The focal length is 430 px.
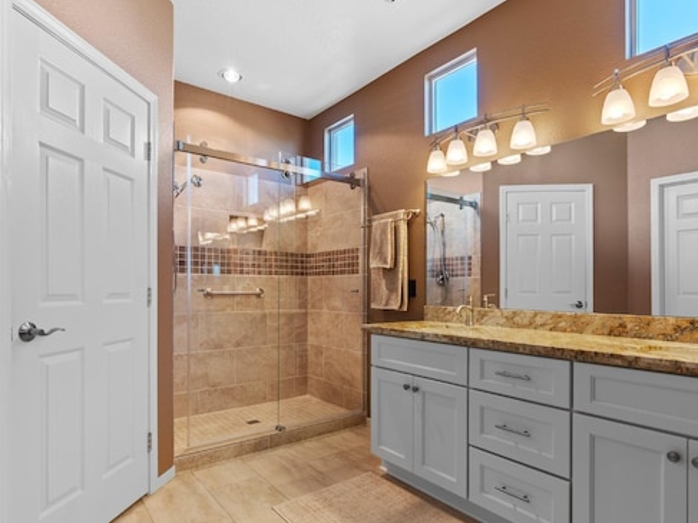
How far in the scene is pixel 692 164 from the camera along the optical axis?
1.84m

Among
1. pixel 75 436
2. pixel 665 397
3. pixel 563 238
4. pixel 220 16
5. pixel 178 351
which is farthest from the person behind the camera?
pixel 178 351

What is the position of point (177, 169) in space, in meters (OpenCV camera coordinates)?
(-1.24, -0.66, 3.08)

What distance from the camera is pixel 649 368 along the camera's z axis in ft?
4.53

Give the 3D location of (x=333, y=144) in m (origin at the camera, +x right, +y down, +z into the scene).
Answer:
(-0.16, -1.14, 4.20)

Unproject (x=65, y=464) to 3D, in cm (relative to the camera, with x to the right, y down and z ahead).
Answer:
(-116, 83, 171)

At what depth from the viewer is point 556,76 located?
238 cm

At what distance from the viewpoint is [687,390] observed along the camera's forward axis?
1.31m

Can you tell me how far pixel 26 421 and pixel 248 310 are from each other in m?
2.23

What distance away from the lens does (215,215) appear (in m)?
3.59

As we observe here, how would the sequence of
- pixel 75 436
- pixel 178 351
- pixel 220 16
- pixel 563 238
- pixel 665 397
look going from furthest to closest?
pixel 178 351 > pixel 220 16 > pixel 563 238 > pixel 75 436 > pixel 665 397

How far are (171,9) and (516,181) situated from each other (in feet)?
7.47

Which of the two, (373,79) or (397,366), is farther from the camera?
(373,79)

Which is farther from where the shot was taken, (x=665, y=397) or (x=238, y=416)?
(x=238, y=416)

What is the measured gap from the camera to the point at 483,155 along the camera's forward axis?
8.78 ft

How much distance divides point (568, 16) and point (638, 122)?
0.75m

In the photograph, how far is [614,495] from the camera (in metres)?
1.46

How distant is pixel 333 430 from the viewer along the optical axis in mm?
3256

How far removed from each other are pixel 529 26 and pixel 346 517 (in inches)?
111

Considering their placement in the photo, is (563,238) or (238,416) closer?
(563,238)

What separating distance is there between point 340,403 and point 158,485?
66.6 inches

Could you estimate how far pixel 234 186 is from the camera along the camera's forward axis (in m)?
3.67

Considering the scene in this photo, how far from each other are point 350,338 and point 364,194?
123cm
